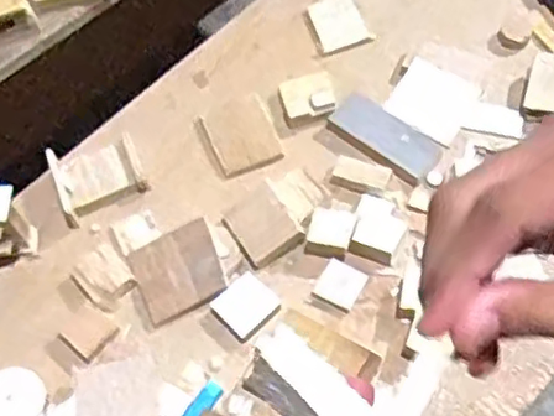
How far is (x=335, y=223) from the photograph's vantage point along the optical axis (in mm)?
749

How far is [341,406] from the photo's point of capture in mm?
248

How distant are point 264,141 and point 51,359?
29.9 cm

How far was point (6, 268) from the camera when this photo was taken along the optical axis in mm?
779

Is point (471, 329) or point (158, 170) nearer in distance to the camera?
point (471, 329)

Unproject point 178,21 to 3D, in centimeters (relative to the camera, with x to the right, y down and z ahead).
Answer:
(-13.1, -24.9, 103.8)

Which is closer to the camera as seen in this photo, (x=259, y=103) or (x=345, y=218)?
(x=345, y=218)

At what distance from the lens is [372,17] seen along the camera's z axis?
2.895 feet

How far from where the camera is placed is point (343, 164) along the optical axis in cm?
79.0

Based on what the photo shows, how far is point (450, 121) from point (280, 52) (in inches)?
8.11

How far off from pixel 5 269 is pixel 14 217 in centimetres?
5.9

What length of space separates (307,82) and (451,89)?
0.520ft

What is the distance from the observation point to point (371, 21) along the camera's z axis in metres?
0.880

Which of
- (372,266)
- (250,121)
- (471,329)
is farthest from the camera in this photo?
(250,121)

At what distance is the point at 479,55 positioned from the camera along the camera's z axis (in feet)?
2.753

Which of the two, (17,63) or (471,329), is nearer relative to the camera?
(471,329)

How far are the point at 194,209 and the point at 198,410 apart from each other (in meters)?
0.204

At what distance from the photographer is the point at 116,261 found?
2.513 feet

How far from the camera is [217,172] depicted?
0.806m

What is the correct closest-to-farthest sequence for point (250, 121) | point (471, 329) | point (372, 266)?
point (471, 329) < point (372, 266) < point (250, 121)

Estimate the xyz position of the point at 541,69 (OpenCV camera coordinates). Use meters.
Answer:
(0.287, -0.150, 0.810)

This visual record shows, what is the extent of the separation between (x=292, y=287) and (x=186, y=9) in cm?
47.1

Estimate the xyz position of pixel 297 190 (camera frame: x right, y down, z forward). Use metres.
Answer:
(0.021, -0.018, 0.777)
